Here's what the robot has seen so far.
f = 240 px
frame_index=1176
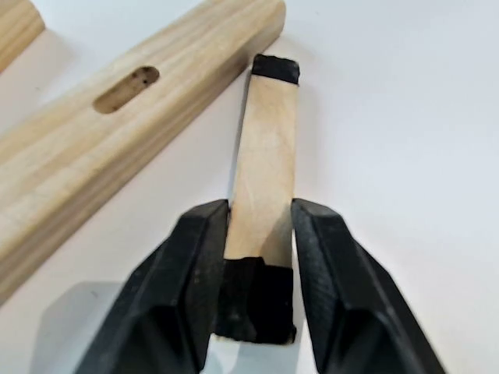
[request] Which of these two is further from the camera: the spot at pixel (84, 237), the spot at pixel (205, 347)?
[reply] The spot at pixel (84, 237).
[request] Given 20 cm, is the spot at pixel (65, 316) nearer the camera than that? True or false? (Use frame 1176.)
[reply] True.
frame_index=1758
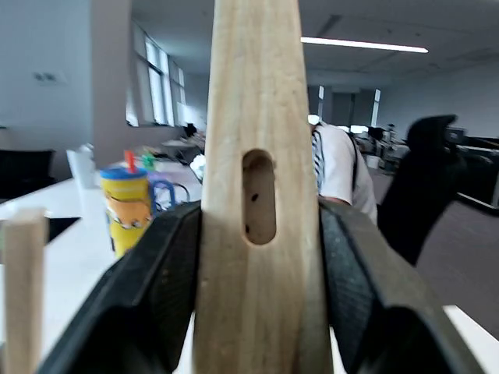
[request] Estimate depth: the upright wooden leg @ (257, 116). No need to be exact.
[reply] 9 cm.
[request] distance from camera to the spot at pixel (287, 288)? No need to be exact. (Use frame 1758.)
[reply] 7 cm.
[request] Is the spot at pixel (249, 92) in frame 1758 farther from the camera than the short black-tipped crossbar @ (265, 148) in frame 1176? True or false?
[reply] False.
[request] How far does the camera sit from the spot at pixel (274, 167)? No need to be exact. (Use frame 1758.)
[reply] 8 cm.
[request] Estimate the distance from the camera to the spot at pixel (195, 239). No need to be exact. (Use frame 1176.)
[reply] 7 cm.
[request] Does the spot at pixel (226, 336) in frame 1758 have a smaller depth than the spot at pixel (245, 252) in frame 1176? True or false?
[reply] True.
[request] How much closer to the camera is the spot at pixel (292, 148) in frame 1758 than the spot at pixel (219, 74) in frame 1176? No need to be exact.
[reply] 4 cm.
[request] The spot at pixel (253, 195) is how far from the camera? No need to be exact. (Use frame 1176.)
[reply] 10 cm.
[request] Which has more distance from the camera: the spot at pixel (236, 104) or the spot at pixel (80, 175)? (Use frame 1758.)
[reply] The spot at pixel (80, 175).
